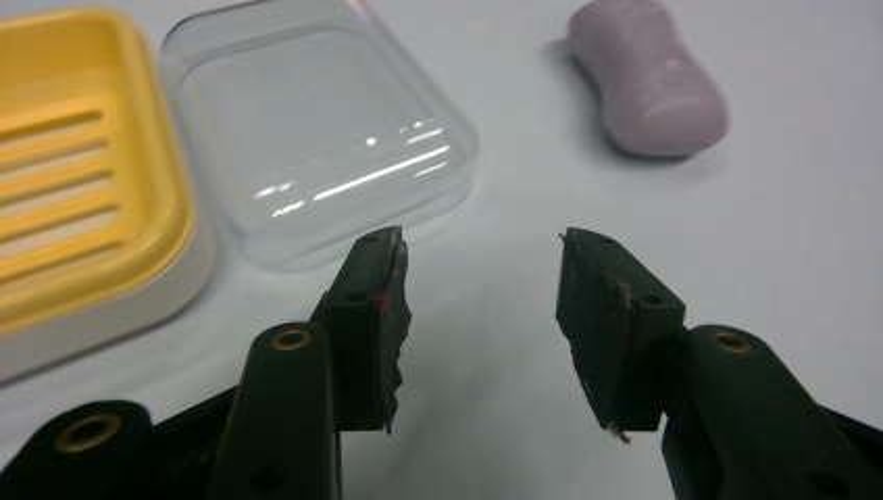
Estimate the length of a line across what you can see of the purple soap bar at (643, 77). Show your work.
Physical span ≈ 3.8 cm
Endpoints: (602, 98), (688, 55)
Apparent span = √((688 − 602)² + (98 − 55)²) = 96 px
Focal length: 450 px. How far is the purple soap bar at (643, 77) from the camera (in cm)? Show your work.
Distance from the camera = focal length × physical span ÷ apparent span = 450 × 3.8 ÷ 96 = 17.8 cm
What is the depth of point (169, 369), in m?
0.137
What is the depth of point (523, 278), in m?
0.161
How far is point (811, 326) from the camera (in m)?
0.157
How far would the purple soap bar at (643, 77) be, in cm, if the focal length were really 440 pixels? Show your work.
Distance from the camera = focal length × physical span ÷ apparent span = 440 × 3.8 ÷ 96 = 17.4 cm
